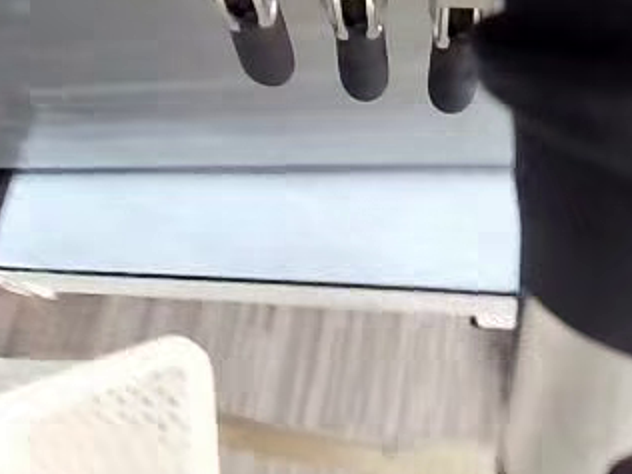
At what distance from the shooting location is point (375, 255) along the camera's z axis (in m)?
0.57

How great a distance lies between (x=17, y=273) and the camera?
2.532ft

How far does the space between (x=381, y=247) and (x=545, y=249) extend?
1.637ft

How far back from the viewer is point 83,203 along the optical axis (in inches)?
29.67

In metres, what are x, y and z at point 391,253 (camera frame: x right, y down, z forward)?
(0.069, 0.015, 0.558)

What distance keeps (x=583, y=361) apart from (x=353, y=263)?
19.85 inches

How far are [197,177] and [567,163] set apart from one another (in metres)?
0.65

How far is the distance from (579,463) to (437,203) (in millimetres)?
485

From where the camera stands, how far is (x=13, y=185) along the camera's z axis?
811mm

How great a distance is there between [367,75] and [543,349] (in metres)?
0.12

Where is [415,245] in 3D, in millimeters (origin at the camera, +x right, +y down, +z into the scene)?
(90, 8, 550)

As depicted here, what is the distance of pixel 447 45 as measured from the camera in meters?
0.14

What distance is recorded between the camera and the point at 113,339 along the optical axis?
0.96 m

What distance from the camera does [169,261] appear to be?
2.212 ft

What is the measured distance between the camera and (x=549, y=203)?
63 millimetres

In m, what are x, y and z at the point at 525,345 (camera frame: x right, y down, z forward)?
(0.028, 0.015, 0.079)

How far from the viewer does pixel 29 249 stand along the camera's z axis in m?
0.77
